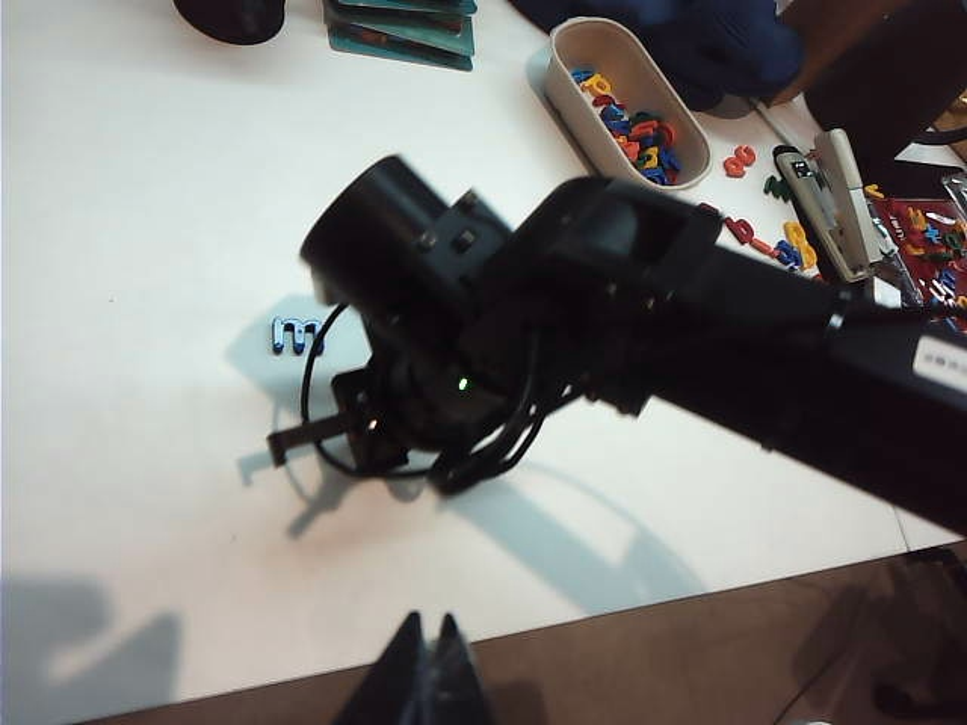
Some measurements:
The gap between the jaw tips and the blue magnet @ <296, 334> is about 39.9 centimetres.
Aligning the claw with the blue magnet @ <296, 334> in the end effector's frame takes 13.0 centimetres left and 13.0 centimetres down.
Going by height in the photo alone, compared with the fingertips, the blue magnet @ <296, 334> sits higher.
